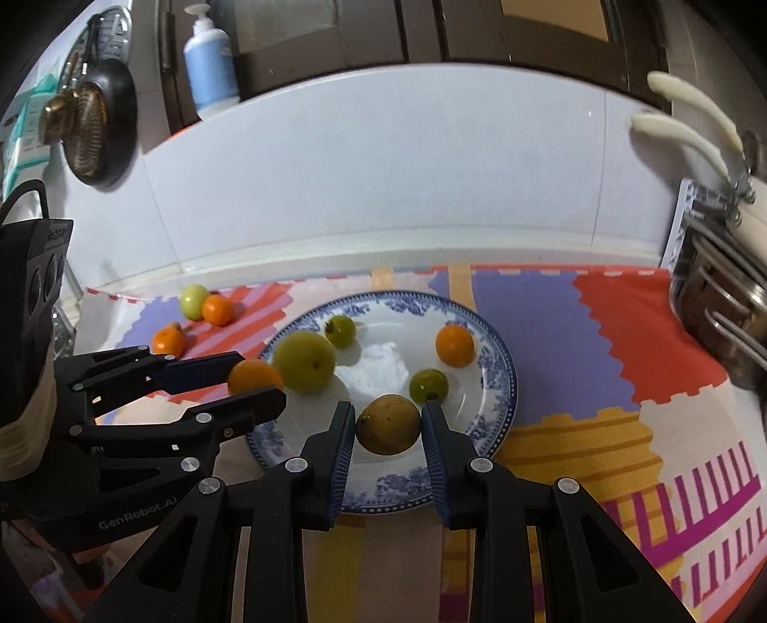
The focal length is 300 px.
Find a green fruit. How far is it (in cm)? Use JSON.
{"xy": [305, 358], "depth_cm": 20.7}
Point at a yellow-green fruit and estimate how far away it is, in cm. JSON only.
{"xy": [389, 422], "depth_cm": 10.9}
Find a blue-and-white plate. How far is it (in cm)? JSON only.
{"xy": [398, 325], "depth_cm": 27.6}
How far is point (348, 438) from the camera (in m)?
0.10
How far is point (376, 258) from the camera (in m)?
0.33
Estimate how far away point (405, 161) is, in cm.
26.6
